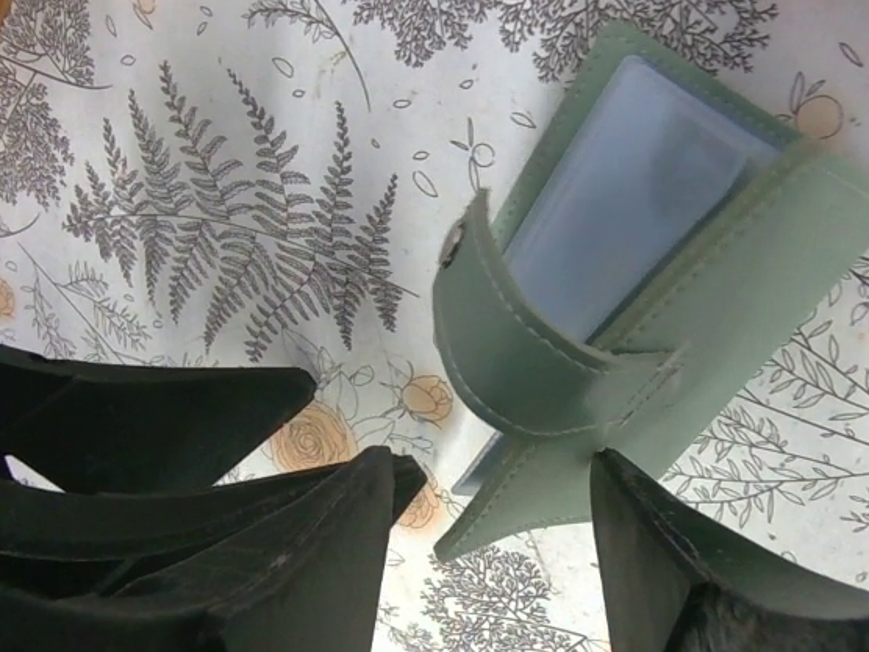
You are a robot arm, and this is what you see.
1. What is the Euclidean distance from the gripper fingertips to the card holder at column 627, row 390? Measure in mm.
34
